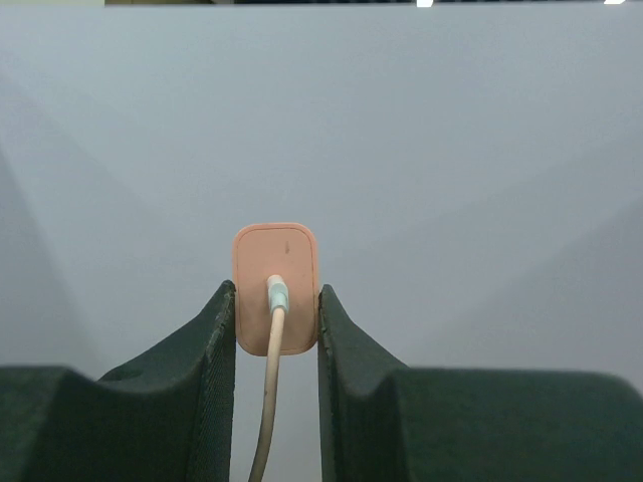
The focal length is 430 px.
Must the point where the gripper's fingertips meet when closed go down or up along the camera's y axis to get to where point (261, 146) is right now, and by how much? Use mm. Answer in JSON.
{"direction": "up", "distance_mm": 161}

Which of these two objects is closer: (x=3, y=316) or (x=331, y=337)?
(x=331, y=337)

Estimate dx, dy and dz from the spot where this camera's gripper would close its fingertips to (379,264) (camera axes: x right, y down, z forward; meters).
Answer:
(0.099, 0.016, 0.499)

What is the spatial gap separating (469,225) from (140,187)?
501 mm

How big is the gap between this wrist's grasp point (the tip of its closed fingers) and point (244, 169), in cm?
52.7

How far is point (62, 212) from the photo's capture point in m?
0.663

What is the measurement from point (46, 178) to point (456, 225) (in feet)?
2.095

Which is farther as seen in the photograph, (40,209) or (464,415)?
(40,209)

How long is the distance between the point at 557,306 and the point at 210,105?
1.937 ft

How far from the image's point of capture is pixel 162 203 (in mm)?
657

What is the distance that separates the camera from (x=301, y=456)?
2.074ft

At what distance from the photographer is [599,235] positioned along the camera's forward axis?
634mm

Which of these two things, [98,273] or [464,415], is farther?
[98,273]

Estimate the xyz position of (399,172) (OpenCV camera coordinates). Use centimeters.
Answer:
(11.3, -10.1, 64.0)

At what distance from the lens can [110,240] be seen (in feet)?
2.177

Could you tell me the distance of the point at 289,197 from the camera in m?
0.649

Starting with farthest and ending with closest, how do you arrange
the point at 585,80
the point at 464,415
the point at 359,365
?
the point at 585,80
the point at 359,365
the point at 464,415

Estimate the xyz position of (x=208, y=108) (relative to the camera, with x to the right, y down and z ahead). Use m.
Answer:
(-0.172, -0.201, 0.646)

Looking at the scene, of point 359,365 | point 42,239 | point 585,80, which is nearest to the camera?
point 359,365

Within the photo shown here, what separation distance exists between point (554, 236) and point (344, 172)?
31.5cm

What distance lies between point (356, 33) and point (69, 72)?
44.6 centimetres

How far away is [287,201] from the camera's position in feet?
2.129

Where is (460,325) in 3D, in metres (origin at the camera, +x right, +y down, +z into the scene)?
(0.204, 0.125, 0.648)

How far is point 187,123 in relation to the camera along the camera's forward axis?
2.128 ft

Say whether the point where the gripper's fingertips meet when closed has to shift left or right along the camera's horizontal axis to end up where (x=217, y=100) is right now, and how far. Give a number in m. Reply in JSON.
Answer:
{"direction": "left", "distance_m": 0.144}

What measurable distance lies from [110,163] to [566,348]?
2.428 ft

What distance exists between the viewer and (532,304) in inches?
25.28
